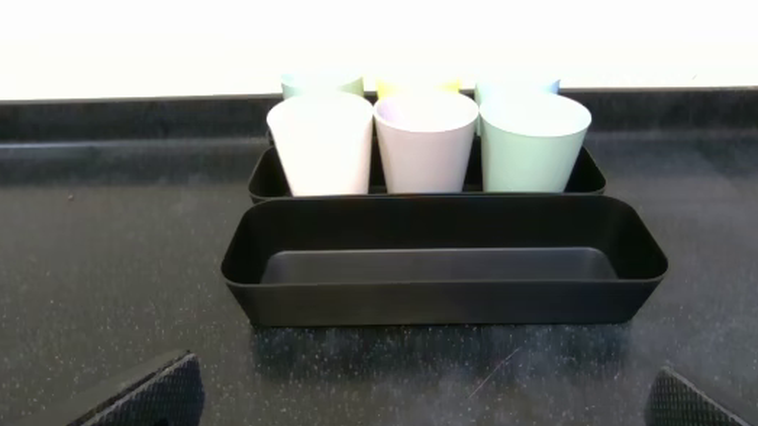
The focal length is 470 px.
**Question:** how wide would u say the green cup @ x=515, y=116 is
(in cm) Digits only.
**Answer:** 6.5

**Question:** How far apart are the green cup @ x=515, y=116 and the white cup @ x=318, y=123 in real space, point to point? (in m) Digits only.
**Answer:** 0.148

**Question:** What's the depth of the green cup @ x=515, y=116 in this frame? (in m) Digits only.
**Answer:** 0.353

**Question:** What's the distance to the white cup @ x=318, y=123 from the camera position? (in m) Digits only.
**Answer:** 0.353

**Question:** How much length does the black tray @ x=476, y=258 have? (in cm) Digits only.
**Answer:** 26.3

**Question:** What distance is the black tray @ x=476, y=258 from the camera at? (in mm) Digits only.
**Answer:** 341

